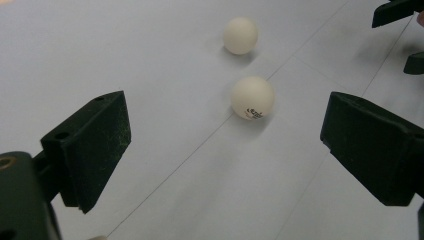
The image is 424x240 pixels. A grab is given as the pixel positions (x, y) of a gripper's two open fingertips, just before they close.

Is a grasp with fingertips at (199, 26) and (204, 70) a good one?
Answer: No

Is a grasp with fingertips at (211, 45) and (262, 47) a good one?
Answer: Yes

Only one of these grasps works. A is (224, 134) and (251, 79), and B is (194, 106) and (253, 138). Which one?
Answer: A

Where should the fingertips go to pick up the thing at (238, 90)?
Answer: [[218, 95], [278, 120]]

